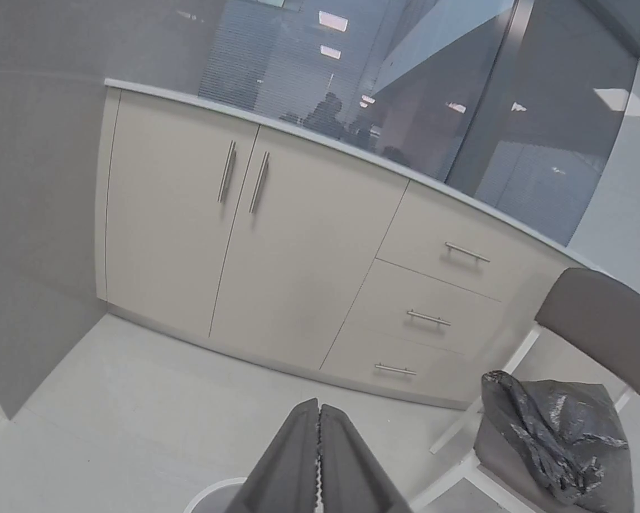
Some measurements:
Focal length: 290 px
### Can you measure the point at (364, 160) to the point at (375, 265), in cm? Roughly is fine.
approx. 28 centimetres

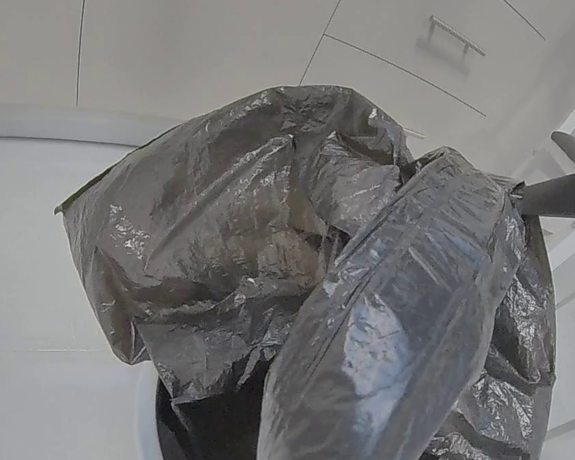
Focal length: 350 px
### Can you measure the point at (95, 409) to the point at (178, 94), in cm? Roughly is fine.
approx. 53 centimetres

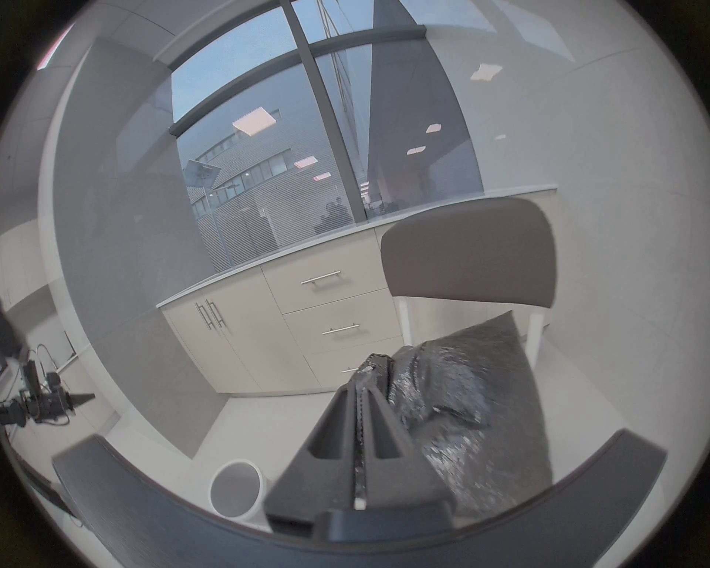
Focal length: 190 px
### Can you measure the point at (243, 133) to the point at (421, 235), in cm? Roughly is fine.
approx. 141 centimetres

